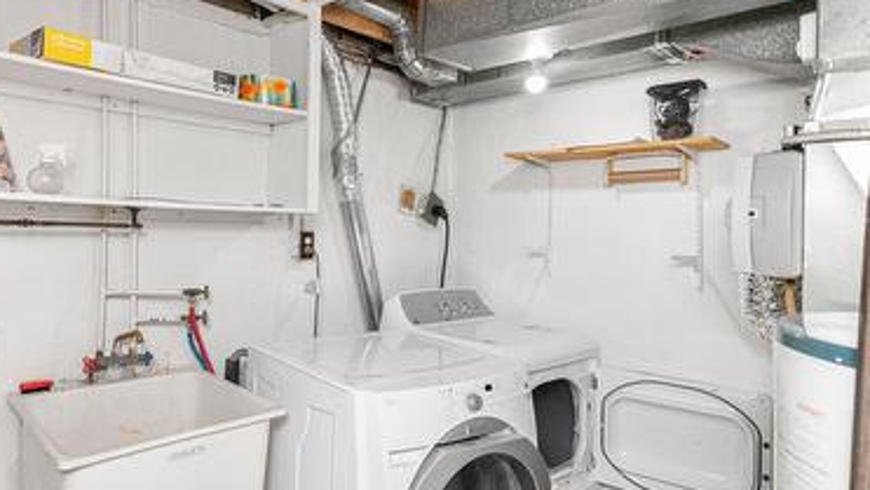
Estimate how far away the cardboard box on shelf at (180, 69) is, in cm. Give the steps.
Opposite edges: (124, 60), (237, 88)
Physical size ≈ 37.9 cm
Size in pixels = √((237 − 124)² + (88 − 60)²) = 116 px
Focal length ≈ 560 px
Depth = focal length × physical size ÷ size in pixels = 560 × 37.9 ÷ 116 = 183.0 cm
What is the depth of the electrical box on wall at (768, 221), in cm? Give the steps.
Opposite edges: (769, 150), (766, 277)
Physical size ≈ 35.9 cm
Size in pixels = √((769 − 766)² + (277 − 150)²) = 127 px
Depth = focal length × physical size ÷ size in pixels = 560 × 35.9 ÷ 127 = 158.3 cm
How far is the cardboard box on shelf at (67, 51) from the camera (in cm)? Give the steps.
Opposite edges: (11, 43), (124, 71)
Physical size ≈ 33.6 cm
Size in pixels = √((124 − 11)² + (71 − 43)²) = 116 px
Depth = focal length × physical size ÷ size in pixels = 560 × 33.6 ÷ 116 = 162.2 cm
